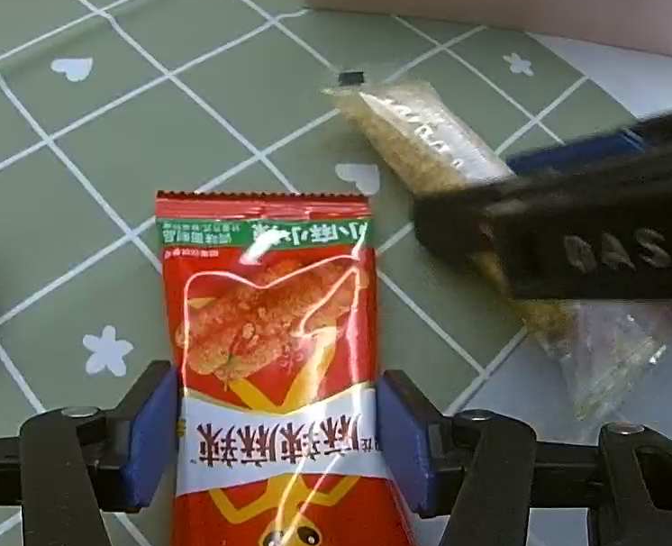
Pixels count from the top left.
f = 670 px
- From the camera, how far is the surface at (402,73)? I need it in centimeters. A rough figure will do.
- Approximately 25 centimeters.
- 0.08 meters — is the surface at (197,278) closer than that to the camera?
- No.
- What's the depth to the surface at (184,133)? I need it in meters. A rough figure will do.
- Approximately 0.21 meters.
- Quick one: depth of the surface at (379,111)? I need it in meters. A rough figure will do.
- Approximately 0.21 meters.
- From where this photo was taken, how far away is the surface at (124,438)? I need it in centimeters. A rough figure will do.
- Approximately 10 centimeters.
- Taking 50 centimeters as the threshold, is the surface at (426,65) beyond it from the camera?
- No.
